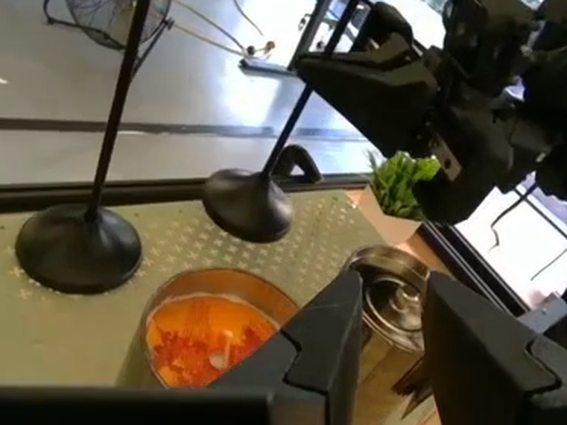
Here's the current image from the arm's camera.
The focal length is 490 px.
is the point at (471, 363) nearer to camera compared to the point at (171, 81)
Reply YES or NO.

YES

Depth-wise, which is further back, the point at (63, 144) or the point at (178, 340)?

the point at (63, 144)

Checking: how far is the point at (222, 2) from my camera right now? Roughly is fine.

approx. 3.6 m

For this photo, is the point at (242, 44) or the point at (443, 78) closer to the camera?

the point at (443, 78)

